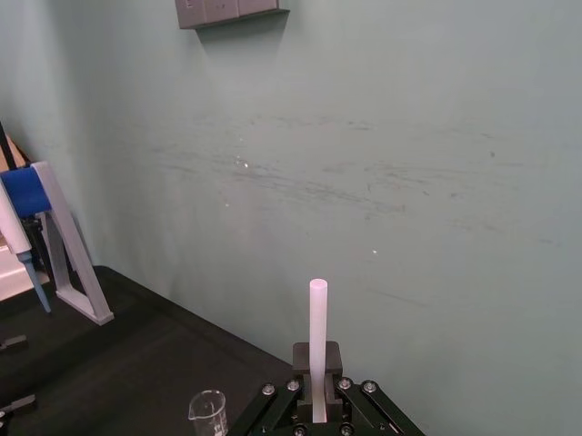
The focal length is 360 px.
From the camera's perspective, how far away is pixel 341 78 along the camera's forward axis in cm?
60.8

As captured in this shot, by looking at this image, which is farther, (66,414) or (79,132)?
(79,132)

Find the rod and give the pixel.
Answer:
[318, 340]

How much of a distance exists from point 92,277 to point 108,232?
2.896 ft

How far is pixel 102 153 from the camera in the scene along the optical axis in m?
1.201

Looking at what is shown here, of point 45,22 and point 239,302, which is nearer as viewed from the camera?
point 239,302

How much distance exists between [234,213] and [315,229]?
241 mm

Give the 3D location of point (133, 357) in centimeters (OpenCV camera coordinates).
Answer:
(-24.4, 20.2, 53.7)

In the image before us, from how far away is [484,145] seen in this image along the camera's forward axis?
51.3 centimetres

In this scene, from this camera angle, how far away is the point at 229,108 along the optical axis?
78.5cm

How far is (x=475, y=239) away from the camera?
0.565 metres

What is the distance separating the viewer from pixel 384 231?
659 mm

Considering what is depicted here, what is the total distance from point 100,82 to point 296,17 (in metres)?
0.733

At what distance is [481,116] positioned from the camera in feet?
1.651

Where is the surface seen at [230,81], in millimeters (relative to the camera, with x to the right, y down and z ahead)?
(-136, -303, 756)

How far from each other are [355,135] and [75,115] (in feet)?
3.545

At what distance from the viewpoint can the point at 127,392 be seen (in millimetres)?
476

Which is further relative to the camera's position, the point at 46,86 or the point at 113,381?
the point at 46,86
